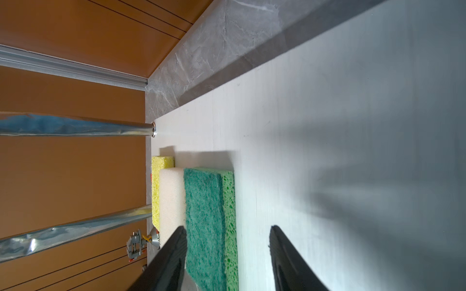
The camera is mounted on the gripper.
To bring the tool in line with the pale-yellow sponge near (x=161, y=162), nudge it left.
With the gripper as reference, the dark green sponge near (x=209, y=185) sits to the left.
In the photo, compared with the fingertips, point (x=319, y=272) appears lower.
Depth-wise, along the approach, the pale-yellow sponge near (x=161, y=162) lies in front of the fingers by 166 mm.
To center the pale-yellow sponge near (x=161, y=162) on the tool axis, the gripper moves 114 mm left and 61 mm down.
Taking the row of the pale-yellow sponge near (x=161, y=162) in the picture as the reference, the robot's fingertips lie below it.
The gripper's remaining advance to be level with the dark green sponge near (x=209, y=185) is 64 mm.
